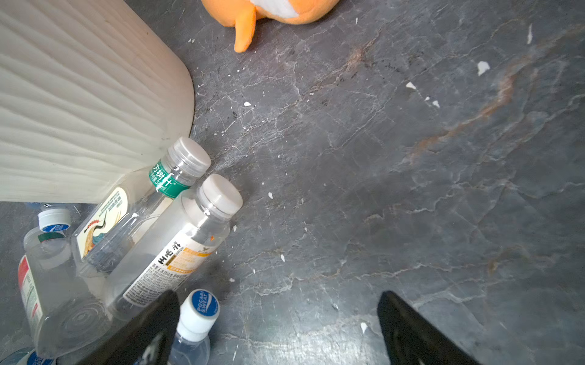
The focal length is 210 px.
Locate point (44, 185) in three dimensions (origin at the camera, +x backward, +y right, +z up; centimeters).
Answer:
(-17.7, -20.3, -0.2)

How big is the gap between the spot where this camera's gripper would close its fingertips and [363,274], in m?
0.098

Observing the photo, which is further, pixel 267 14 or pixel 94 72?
pixel 267 14

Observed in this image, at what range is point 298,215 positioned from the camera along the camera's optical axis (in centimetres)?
19.1

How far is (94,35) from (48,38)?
31mm

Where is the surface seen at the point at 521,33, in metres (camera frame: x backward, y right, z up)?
(-0.151, 0.178, 0.102)

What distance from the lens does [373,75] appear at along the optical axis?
187 millimetres

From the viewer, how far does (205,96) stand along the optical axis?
0.264 metres

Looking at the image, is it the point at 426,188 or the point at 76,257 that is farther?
the point at 76,257

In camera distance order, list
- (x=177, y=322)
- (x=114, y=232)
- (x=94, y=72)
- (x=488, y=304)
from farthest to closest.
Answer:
(x=114, y=232) → (x=94, y=72) → (x=488, y=304) → (x=177, y=322)

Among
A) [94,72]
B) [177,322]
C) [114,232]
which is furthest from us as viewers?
[114,232]

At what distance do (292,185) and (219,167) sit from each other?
92mm

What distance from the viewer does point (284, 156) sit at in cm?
20.7

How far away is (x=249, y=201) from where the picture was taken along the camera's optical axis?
214 millimetres

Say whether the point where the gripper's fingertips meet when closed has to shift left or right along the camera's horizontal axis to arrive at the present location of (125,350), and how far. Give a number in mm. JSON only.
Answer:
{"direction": "left", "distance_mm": 45}

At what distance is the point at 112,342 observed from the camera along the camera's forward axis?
63 millimetres

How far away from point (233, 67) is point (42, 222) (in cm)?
32.4

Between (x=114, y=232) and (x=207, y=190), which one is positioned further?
(x=114, y=232)

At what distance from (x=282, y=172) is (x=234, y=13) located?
164 millimetres

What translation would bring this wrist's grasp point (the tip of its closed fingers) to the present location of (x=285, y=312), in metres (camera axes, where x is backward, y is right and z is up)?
(-0.087, 0.006, -0.057)

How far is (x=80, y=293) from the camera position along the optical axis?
21.5 centimetres

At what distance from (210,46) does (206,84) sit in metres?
0.054

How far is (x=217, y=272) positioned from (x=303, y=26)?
0.265m

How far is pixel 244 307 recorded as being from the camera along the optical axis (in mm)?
196

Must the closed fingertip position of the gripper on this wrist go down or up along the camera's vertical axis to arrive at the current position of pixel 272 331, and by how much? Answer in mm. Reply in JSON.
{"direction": "down", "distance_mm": 74}

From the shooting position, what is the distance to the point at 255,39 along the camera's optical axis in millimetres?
248

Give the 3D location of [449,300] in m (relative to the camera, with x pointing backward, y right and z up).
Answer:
(-0.141, 0.117, -0.076)
